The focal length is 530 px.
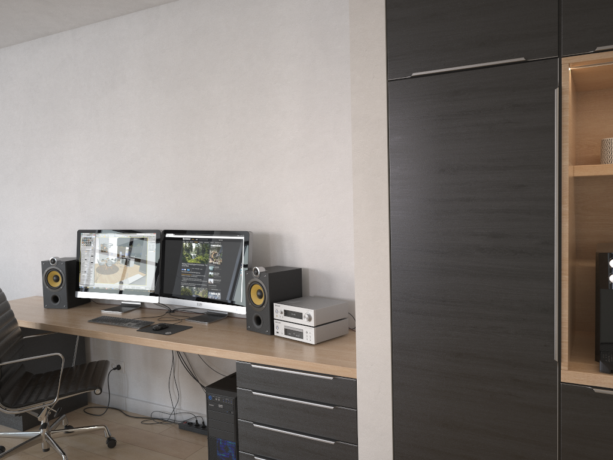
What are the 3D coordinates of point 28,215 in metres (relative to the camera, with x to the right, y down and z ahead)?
(-2.18, -0.11, 4.15)

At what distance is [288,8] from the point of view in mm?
2912

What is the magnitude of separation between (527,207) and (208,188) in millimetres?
1986

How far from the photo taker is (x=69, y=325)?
311cm

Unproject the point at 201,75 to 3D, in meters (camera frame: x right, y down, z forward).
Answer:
(-0.64, -0.94, 3.23)

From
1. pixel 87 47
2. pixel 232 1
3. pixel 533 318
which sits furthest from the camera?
pixel 87 47

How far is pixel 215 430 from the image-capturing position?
8.61 ft

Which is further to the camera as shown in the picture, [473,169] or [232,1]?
[232,1]

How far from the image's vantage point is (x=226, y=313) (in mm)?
3216

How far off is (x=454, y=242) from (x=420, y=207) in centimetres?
18

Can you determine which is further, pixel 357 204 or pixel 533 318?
pixel 357 204

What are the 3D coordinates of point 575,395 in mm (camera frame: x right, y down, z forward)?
(909, 557, 1793)

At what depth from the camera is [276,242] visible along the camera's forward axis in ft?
10.00

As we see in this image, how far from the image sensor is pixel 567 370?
5.92 ft

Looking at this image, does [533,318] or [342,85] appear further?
[342,85]

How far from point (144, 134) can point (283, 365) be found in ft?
6.33

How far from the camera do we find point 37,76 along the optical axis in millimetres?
3992

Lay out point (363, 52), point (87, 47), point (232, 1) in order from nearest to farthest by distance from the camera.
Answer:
point (363, 52) < point (232, 1) < point (87, 47)

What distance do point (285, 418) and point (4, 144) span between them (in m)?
3.35

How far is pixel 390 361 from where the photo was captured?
2.11 meters

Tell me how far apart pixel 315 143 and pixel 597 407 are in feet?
5.89

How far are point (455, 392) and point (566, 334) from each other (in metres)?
0.45

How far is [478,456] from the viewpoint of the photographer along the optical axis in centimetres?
197
